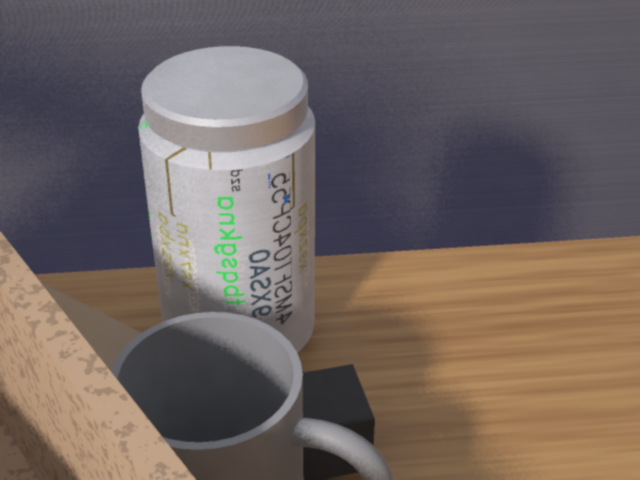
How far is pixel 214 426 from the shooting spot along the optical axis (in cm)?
40.1

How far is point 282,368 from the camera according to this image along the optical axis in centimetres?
36.2

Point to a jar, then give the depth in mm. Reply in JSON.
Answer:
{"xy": [232, 187], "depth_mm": 395}

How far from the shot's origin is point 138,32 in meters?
0.833

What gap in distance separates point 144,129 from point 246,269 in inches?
2.88

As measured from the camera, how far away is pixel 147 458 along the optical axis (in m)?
0.269

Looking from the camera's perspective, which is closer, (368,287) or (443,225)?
(368,287)

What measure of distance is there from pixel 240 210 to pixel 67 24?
487 millimetres

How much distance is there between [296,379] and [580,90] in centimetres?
65.6

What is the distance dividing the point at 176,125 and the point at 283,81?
2.01 inches

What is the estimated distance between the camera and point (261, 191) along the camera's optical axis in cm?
40.0

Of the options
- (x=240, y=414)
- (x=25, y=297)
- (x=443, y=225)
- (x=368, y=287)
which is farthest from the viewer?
(x=443, y=225)

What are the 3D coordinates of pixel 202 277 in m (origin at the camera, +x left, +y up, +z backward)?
(0.051, -0.016, -0.424)

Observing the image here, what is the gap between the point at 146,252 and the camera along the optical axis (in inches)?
38.26

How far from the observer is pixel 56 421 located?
0.334 m

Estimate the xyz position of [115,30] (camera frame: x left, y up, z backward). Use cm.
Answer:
(17.4, 17.8, -83.0)

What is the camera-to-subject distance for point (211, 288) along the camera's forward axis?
0.427 meters

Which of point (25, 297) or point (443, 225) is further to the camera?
point (443, 225)
